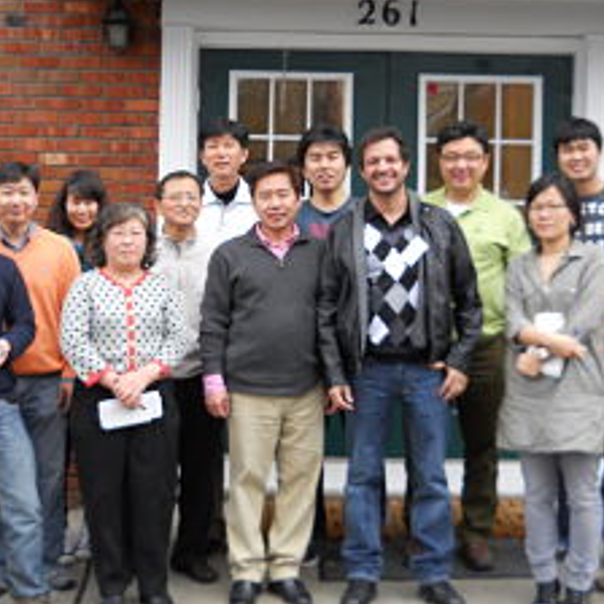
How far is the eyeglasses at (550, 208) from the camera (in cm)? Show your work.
Edges: (526, 206), (569, 210)
Physical span ≈ 15.0 cm
Apparent span = sqrt((569 - 526)^2 + (210 - 206)^2) = 43 px
Focal length ≈ 1370 px
Distance from the camera = focal length * physical span / apparent span = 1370 * 15.0 / 43 = 477.9 cm
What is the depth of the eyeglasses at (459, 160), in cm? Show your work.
Edges: (438, 160), (485, 162)
Physical span ≈ 18.4 cm
Apparent span = sqrt((485 - 438)^2 + (162 - 160)^2) = 47 px
Distance from the camera = focal length * physical span / apparent span = 1370 * 18.4 / 47 = 536.3 cm
